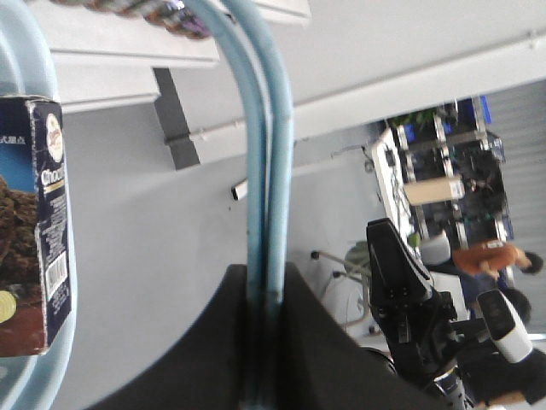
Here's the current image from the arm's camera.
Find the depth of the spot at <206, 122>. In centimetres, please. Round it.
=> Somewhere near 149 centimetres.
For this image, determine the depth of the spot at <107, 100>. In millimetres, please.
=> 1129 millimetres.
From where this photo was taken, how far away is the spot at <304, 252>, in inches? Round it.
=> Estimated at 102 inches.
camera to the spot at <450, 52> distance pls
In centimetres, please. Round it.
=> That's 117 centimetres.
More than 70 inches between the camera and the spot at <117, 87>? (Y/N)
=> N
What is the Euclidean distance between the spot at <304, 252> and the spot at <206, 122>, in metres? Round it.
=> The distance is about 1.36 metres.
